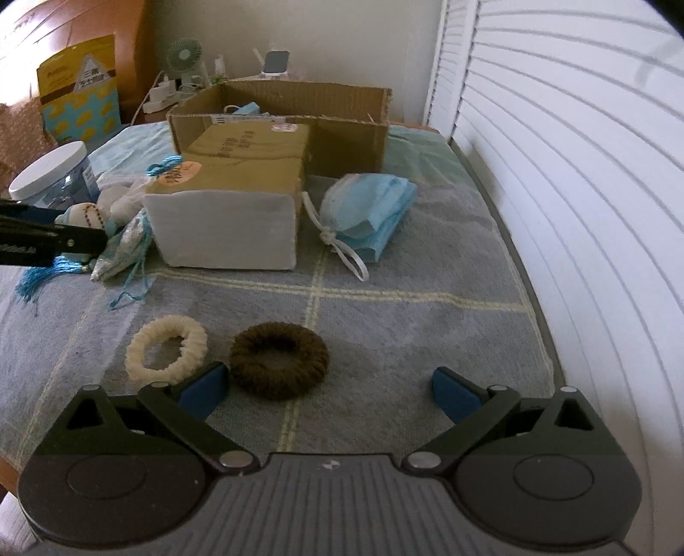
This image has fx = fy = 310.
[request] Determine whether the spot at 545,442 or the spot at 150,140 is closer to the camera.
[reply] the spot at 545,442
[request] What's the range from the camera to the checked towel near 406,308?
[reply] 18.8cm
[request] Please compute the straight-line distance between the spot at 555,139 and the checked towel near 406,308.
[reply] 18.6cm
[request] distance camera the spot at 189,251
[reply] 19.2cm
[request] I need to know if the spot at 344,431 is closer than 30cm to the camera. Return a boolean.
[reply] true
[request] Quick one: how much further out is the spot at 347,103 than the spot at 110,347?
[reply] 18.9cm
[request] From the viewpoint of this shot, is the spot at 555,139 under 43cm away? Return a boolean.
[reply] true
